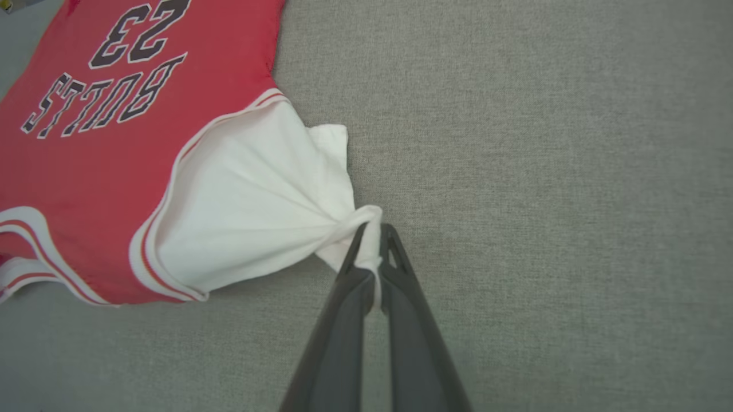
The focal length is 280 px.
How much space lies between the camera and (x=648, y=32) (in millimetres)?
159

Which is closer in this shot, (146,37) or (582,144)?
(582,144)

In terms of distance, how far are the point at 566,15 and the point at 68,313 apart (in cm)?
39.6

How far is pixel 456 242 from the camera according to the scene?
14.9cm

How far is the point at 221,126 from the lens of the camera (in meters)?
0.162

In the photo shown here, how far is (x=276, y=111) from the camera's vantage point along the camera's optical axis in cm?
16.2

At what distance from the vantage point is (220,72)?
19.1cm

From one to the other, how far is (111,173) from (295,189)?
0.458 feet

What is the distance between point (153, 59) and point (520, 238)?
0.291 metres

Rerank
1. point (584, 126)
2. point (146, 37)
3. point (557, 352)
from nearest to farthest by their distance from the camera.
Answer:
1. point (557, 352)
2. point (584, 126)
3. point (146, 37)

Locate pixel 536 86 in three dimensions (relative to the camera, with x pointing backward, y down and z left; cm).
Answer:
(-16.1, -6.9, -9.9)

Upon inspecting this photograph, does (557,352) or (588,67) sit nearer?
(557,352)

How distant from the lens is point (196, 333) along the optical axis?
0.168 m

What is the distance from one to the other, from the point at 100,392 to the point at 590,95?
0.359 metres

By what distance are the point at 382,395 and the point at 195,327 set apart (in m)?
0.119

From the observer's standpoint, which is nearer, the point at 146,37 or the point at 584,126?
the point at 584,126

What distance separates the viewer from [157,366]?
6.70 inches

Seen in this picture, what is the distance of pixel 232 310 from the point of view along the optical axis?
16.6 cm

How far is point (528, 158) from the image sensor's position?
5.99 inches

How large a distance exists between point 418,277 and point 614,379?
0.327 ft

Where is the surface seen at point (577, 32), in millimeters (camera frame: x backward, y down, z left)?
(-166, -106, -129)

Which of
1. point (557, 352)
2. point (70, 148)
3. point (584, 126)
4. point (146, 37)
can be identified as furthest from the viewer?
point (146, 37)

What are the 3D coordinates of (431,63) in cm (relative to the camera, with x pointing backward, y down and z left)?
(-17.6, -8.9, -4.1)
